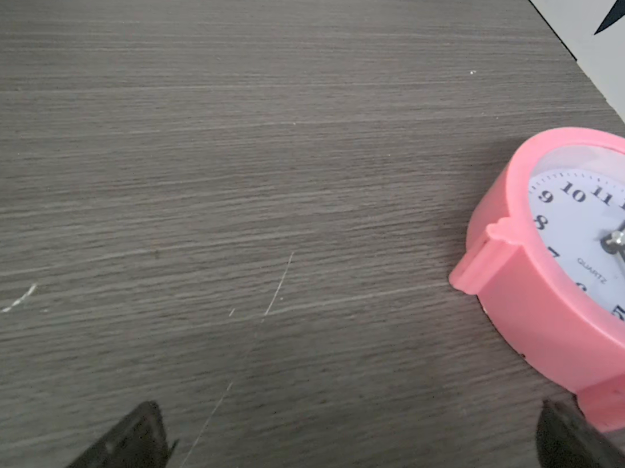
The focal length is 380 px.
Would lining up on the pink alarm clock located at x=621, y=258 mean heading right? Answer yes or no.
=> yes
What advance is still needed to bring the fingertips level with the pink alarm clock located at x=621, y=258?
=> around 6.7 centimetres
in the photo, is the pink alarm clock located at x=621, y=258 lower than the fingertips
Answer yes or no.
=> no
